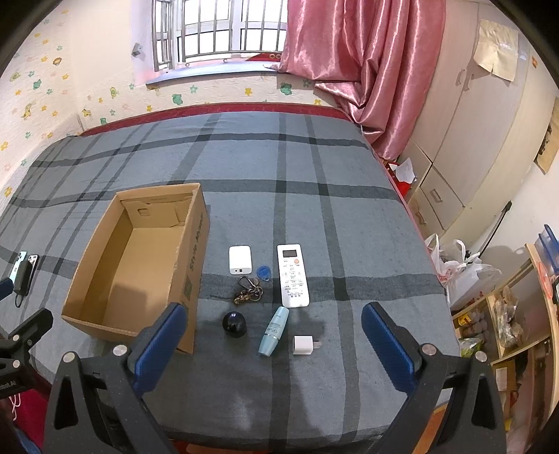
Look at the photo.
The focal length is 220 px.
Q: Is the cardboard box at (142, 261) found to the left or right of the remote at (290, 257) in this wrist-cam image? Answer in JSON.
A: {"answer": "left"}
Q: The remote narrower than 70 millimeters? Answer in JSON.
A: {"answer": true}
